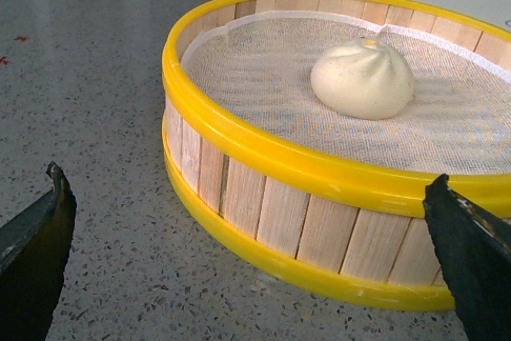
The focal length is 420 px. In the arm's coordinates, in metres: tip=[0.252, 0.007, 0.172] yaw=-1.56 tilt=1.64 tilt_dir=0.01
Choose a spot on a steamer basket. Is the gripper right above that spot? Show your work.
Steamer basket: at (293, 159)
Spot straight below the gripper: below the image
Offset right in the image ≈ 0.024 m
Offset up in the image ≈ 0.048 m
Image right, in the arm's axes = (cos(yaw), sin(yaw)) = (cos(-1.56), sin(-1.56)) = (0.011, -1.000)
Image up, in the arm's axes = (-sin(yaw), cos(yaw)) = (1.000, 0.011)
Move = offset right * image right + offset up * image up = 0.024 * (0.011, -1.000) + 0.048 * (1.000, 0.011) = (0.048, -0.023) m
New position = tip + move = (0.252, 0.007) + (0.048, -0.023) = (0.300, -0.016) m
Distance to move = sqrt(0.048^2 + (-0.023)^2) = 0.053 m
Lined up (within 0.02 m)? 0.053 >= 0.02, so no
